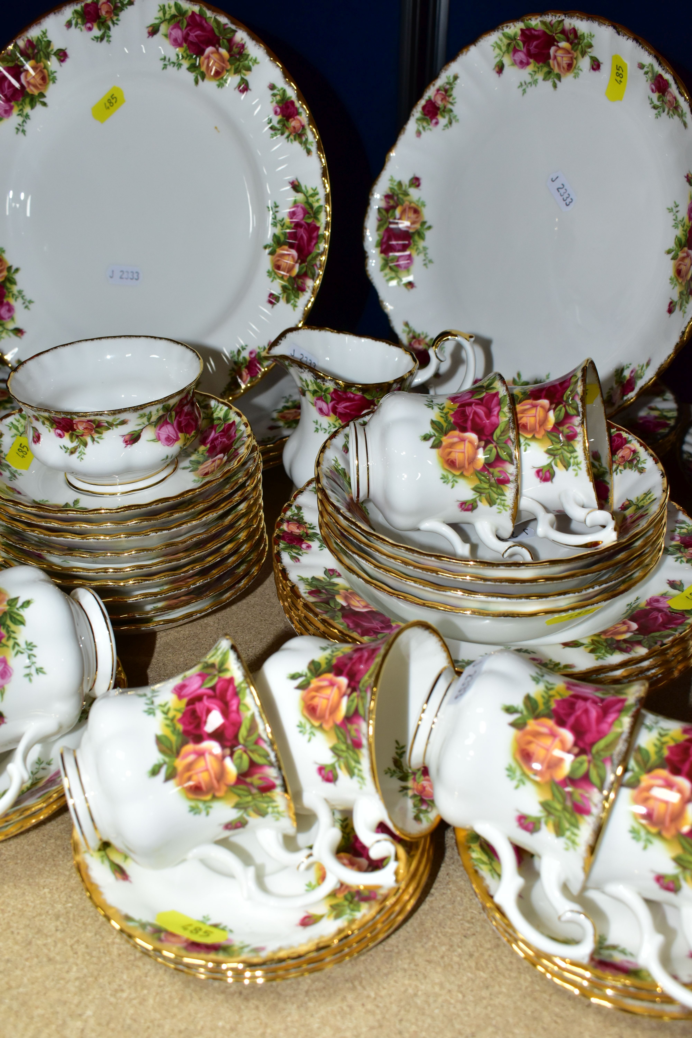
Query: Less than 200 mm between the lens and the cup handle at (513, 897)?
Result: nope
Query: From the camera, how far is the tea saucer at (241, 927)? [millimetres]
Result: It's roughly 460 mm from the lens.
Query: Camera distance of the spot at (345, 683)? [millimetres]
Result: That's 465 mm.
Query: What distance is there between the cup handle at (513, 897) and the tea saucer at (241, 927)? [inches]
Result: roughly 4.2 in
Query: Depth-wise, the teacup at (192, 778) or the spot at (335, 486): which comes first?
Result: Pretty sure it's the teacup at (192, 778).
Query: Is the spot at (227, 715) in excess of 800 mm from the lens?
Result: nope
